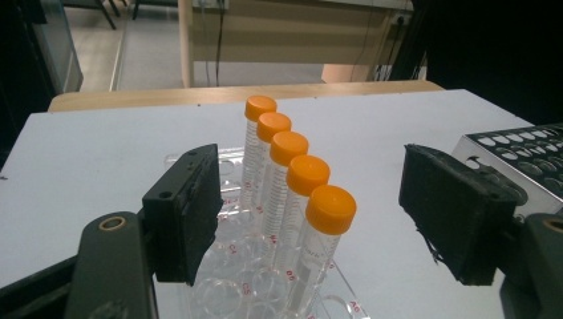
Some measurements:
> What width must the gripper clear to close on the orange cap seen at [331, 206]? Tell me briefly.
I'd say 19 millimeters.
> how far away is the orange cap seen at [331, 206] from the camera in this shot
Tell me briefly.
121 millimeters.
